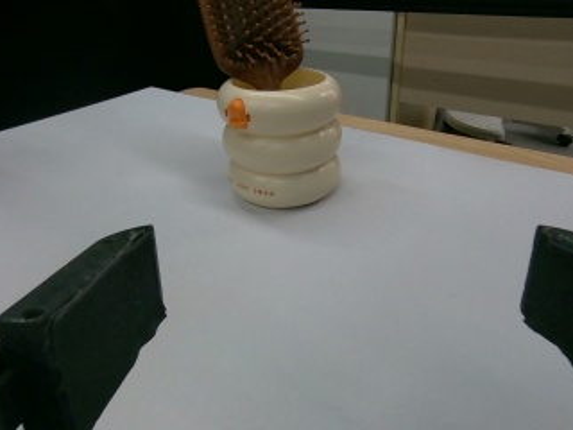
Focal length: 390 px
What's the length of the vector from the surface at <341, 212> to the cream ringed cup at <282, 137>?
approx. 8.1 cm

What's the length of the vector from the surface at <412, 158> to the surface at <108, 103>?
approx. 48.8 cm

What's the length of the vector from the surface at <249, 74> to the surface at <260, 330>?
approx. 20.5 cm

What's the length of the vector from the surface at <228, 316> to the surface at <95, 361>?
approx. 17.3 cm

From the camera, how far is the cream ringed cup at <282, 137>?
approx. 30.0 cm

